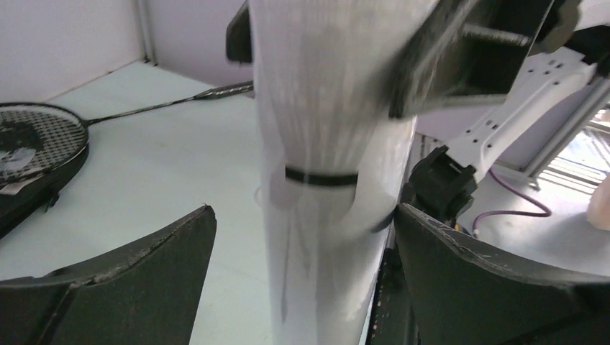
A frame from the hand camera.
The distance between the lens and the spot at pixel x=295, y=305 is 143 millimeters.
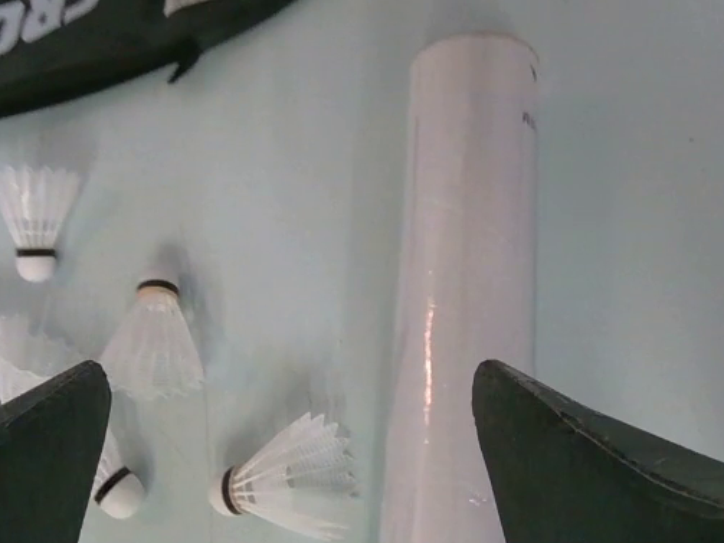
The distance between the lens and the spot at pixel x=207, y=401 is 366 millimeters.
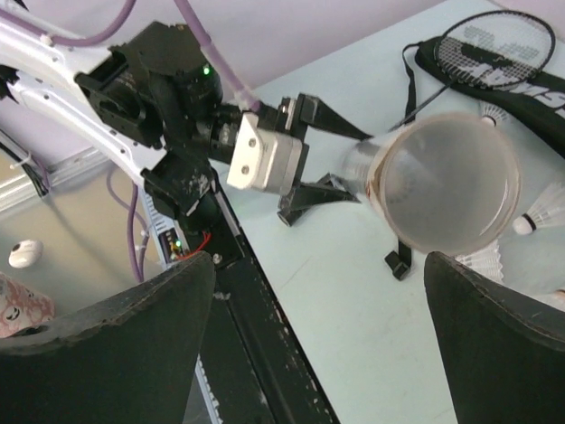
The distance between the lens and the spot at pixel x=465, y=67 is 696 millimeters.
